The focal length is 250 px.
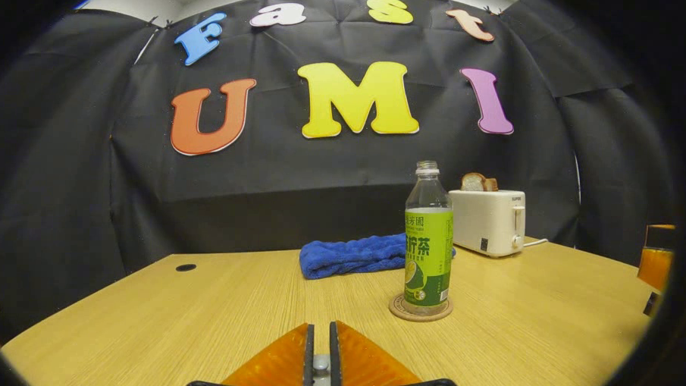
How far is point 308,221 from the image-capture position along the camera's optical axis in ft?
2.070

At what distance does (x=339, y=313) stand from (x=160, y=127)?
81.5 cm

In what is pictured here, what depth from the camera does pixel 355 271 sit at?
17.08 inches

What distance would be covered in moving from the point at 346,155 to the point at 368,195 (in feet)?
0.449

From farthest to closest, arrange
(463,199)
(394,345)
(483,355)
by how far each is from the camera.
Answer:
1. (463,199)
2. (394,345)
3. (483,355)

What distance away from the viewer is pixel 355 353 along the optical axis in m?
0.094

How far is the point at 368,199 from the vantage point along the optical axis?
0.640 metres

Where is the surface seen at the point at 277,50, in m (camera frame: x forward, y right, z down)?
(0.685, -0.206, -0.574)

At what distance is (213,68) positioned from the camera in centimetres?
67.5

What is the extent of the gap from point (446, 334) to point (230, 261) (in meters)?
0.511

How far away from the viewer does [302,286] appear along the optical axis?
1.238ft

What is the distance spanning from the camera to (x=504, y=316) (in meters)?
0.217

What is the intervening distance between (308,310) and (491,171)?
68.2cm

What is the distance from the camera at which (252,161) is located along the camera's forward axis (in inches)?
25.08

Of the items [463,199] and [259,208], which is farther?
[259,208]

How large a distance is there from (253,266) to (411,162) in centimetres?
50.9

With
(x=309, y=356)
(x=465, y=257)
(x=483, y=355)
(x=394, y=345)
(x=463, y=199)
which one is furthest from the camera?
(x=463, y=199)

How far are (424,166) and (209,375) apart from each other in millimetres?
335

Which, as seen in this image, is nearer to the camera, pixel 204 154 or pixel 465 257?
pixel 465 257

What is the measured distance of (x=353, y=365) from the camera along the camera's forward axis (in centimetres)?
8.2

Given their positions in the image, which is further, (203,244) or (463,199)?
(203,244)

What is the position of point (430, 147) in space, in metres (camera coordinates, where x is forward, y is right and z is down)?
(0.657, 0.250, -0.154)

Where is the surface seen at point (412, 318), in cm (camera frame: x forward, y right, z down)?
(24.8, 8.9, 16.7)
